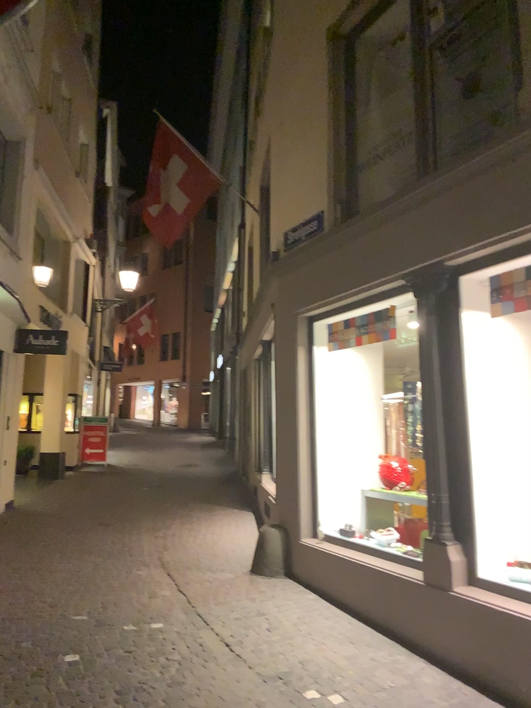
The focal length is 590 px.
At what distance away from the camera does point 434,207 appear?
14.0 feet

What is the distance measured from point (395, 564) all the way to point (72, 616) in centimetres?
250

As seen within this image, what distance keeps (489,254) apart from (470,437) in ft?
4.34

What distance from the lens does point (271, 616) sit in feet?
15.2

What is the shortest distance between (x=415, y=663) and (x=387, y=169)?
3748 millimetres

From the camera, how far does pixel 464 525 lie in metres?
4.15

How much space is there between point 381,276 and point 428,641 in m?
2.74

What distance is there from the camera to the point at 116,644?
158 inches

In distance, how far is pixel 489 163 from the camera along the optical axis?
3.78 meters

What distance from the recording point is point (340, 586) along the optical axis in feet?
16.2

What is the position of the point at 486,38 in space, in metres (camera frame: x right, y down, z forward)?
(1.53, -2.11, 4.04)

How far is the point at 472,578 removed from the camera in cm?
402

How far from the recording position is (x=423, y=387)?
4.42 m

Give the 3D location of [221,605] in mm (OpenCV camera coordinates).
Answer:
(-354, 2130, 4832)

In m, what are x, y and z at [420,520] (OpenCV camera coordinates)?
(1.30, 1.45, 4.92)

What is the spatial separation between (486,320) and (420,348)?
0.52 metres

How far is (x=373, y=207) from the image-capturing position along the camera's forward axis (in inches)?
193
